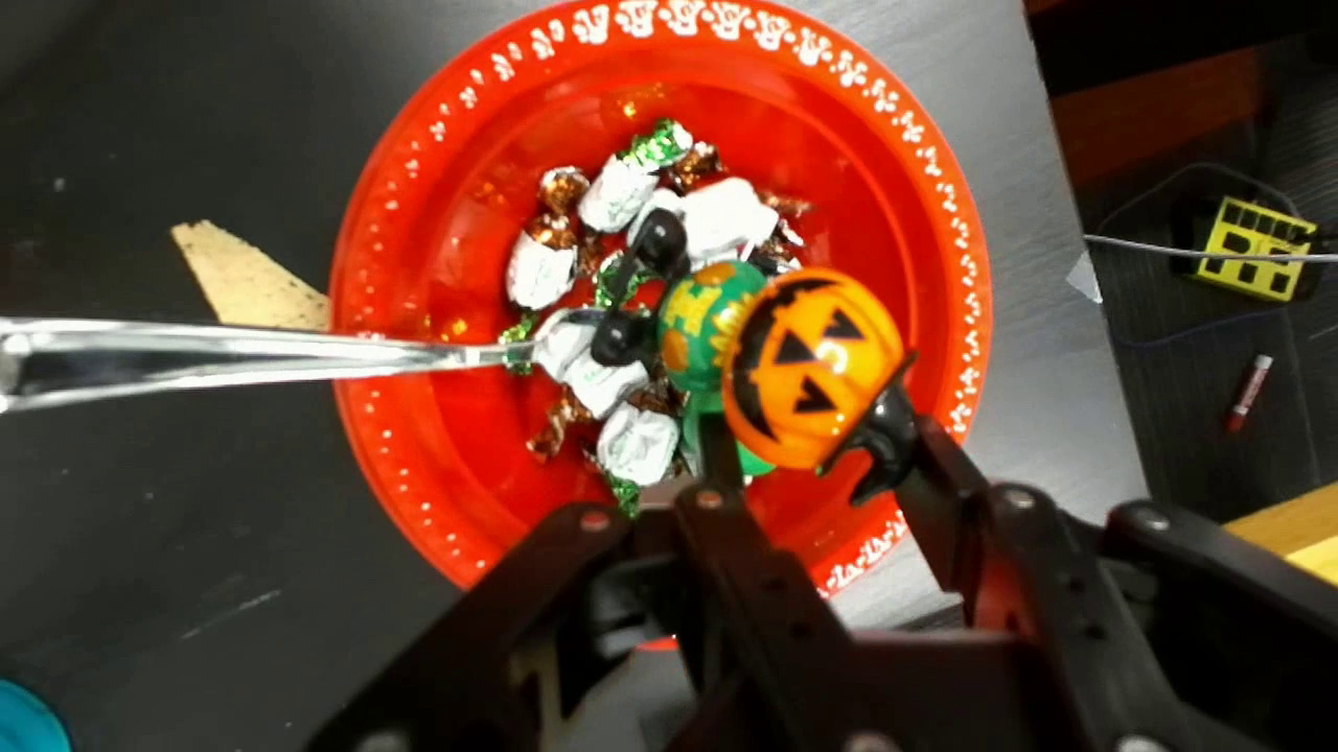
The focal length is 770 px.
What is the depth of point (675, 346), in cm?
16.9
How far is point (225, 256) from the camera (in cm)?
22.4
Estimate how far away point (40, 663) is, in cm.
23.7
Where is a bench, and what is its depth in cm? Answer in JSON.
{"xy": [157, 542], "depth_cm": 23.6}
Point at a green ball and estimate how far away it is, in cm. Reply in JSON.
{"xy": [707, 324], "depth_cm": 16.4}
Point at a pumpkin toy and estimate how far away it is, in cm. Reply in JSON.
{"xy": [810, 366], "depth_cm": 14.4}
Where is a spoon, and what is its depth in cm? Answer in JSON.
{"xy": [260, 360], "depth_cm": 16.1}
